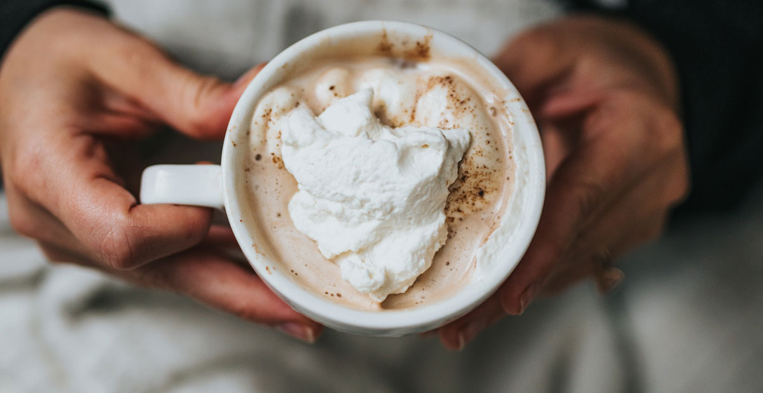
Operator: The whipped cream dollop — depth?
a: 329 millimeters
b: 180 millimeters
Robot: b
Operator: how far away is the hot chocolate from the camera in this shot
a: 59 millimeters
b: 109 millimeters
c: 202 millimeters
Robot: c
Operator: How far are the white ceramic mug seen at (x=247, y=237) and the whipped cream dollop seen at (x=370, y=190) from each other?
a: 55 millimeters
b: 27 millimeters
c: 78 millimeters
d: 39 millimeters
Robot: d
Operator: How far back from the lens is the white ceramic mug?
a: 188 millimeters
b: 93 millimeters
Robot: a
